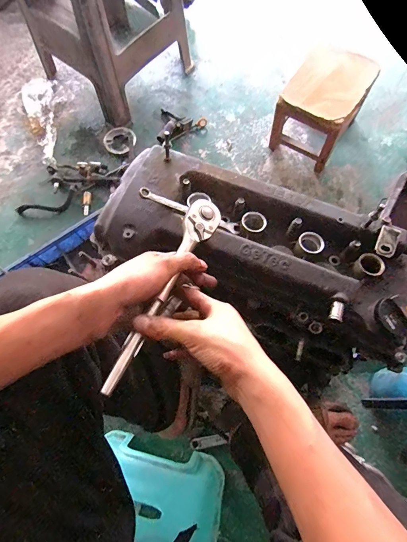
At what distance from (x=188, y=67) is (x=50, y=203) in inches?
32.20

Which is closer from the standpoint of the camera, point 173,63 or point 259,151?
point 259,151

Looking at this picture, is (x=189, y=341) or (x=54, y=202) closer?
(x=189, y=341)

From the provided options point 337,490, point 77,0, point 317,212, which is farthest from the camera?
point 77,0

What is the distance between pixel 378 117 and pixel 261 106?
475 millimetres

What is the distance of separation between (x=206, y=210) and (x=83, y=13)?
974 mm

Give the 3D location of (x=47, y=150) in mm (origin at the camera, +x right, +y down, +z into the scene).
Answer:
(-609, -470, 1223)

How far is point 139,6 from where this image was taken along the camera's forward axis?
1.426m

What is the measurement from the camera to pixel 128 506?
414mm

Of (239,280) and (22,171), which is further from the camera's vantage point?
(22,171)

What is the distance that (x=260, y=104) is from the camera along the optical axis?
1310mm

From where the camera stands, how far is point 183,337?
27.7 centimetres

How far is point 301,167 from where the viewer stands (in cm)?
120.3

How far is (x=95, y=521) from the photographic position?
385 mm

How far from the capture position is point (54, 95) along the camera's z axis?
1.315 meters

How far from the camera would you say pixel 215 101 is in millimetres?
1312

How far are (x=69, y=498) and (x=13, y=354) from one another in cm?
24.8

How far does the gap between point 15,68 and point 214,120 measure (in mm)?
923

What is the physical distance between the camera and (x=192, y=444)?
924 millimetres

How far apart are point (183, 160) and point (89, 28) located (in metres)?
0.839

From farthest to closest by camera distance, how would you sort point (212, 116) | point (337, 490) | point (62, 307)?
point (212, 116)
point (62, 307)
point (337, 490)

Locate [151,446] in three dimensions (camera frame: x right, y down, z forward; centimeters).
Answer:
(-15.4, 51.7, 92.5)

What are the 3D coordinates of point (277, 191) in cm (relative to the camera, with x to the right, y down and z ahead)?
(11.2, -12.0, 47.5)
